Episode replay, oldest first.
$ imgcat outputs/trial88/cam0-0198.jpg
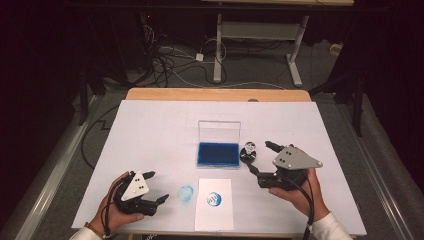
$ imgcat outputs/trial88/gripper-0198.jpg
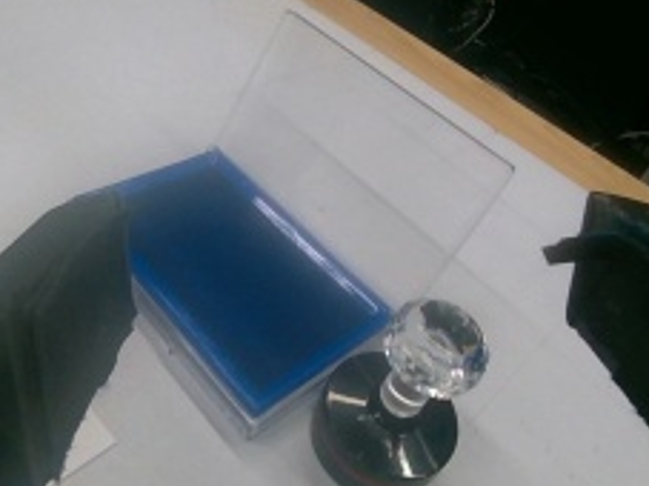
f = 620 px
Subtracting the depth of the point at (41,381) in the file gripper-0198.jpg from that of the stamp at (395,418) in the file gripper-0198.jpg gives 15.9 centimeters.
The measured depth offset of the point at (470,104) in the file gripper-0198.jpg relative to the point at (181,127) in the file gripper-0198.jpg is 15.0 centimeters.
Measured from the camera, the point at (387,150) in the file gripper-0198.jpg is 28.6 centimeters away.
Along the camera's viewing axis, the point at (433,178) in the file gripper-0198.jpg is 27.6 centimeters out.
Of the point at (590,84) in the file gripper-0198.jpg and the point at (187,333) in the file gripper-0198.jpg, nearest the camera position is the point at (187,333) in the file gripper-0198.jpg.
